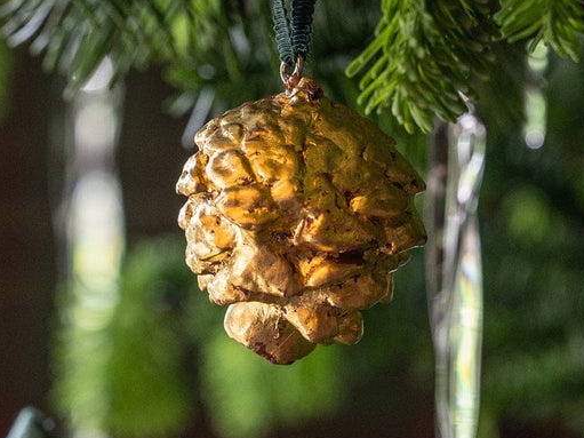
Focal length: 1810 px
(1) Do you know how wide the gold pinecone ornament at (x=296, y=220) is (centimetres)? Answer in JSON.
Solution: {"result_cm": 4.9}
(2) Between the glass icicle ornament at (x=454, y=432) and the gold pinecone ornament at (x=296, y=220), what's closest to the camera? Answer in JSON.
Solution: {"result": "gold pinecone ornament"}
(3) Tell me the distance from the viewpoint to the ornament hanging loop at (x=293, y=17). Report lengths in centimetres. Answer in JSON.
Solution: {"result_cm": 31.6}
